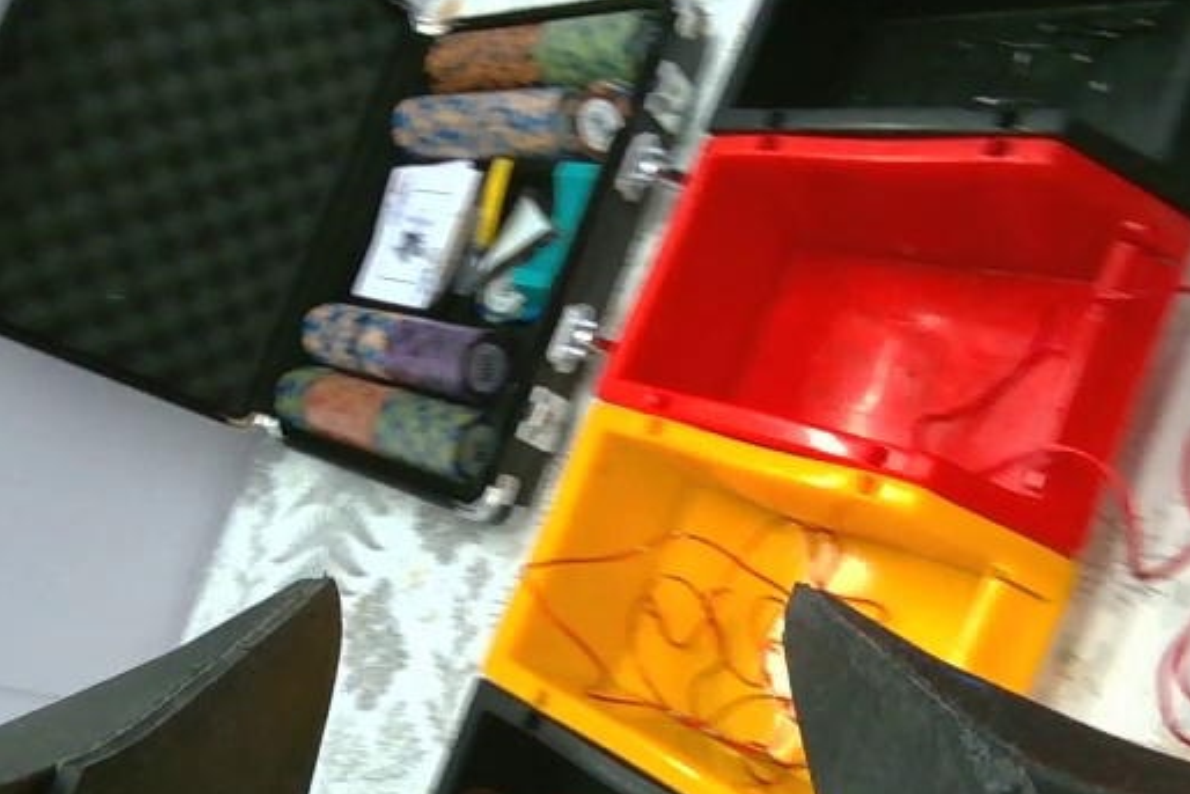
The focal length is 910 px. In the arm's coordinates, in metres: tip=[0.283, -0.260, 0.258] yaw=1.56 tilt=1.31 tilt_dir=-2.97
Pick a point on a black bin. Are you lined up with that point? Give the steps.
Black bin: pixel (1110, 42)
Where the gripper would land if lowered vertically: (931, 744)
Offset right in the picture ≈ 0.110 m
Offset up in the picture ≈ 0.267 m
Picture right, in the arm's axes = (cos(yaw), sin(yaw)) = (cos(1.56), sin(1.56)) = (0.011, 1.000)
Picture up, in the arm's axes = (-sin(yaw), cos(yaw)) = (-1.000, 0.011)
Move = offset right × picture right + offset up × picture up = 0.110 × (0.011, 1.000) + 0.267 × (-1.000, 0.011) = (-0.266, 0.113) m
Goal = tip + move = (0.283, -0.260) + (-0.266, 0.113) = (0.017, -0.147) m
Distance to move = √((-0.266)² + 0.113²) = 0.289 m
Lined up (within 0.02 m)? 0.289 ≥ 0.02, so no
